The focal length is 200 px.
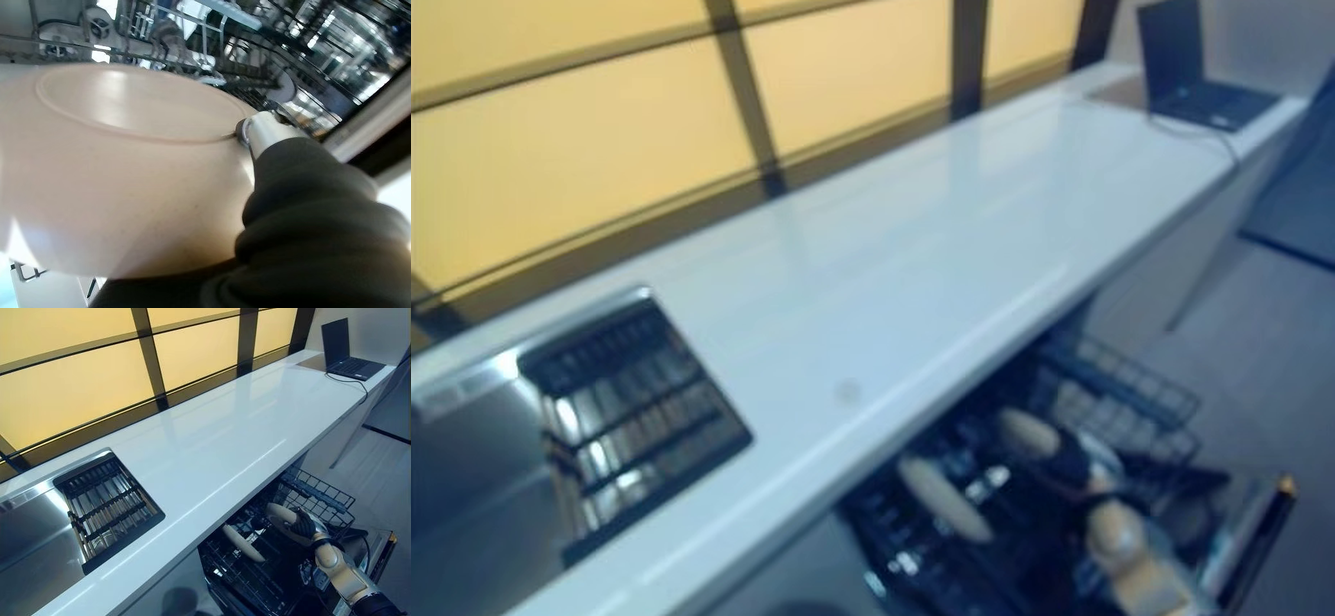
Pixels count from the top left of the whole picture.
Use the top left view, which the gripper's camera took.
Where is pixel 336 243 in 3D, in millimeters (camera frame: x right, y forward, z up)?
(29, 43, -19)

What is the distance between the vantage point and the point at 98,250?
0.213ft

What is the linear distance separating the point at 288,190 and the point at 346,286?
0.077ft

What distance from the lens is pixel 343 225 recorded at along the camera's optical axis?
4.4 centimetres

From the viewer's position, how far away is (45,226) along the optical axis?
6.5 cm

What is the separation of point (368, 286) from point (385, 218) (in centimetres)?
1.5

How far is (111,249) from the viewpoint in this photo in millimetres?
65

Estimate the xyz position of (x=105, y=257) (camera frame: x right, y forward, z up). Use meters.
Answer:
(-0.031, 0.064, -0.033)

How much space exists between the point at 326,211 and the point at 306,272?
14 millimetres

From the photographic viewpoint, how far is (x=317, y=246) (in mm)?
44

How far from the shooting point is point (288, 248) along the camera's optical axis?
0.048 meters

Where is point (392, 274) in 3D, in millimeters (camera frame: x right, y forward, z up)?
(37, 38, -23)

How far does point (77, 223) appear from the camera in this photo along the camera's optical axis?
6.6 cm

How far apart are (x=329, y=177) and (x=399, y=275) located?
0.023 metres

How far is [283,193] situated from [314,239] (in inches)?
0.54

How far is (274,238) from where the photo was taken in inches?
1.98

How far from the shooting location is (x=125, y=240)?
2.63 inches
